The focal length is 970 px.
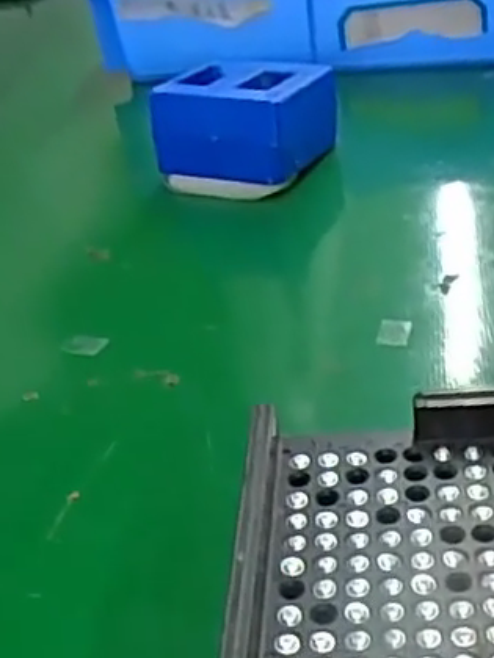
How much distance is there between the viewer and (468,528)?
17.8 centimetres

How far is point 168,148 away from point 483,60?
0.163 metres

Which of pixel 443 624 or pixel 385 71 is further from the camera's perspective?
pixel 385 71

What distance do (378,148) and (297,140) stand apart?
0.120 meters

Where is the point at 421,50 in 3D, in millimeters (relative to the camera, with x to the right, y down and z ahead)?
(78, -122, 436)

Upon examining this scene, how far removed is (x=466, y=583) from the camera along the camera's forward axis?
6.55 inches

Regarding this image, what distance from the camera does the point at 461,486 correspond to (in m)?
0.188

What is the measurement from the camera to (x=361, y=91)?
1.472 ft

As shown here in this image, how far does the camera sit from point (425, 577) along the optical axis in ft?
0.556

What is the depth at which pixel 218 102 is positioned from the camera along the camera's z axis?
1.108 ft

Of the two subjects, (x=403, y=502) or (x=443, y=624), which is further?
(x=403, y=502)

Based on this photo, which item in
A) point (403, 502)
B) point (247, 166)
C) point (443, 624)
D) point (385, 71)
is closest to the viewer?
point (443, 624)

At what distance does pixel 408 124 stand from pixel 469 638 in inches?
13.02

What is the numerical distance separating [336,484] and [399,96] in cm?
29.3

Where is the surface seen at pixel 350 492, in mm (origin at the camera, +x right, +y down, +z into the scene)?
(21, 33, 191)

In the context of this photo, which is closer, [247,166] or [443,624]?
[443,624]

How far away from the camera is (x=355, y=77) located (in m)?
0.447

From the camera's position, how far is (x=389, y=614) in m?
0.163

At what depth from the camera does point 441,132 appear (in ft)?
1.468

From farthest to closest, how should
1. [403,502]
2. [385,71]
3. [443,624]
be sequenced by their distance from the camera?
[385,71]
[403,502]
[443,624]

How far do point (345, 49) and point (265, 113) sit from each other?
127 millimetres

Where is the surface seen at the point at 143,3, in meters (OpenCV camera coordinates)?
(-0.043, -0.138, 0.438)

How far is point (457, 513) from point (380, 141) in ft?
0.984
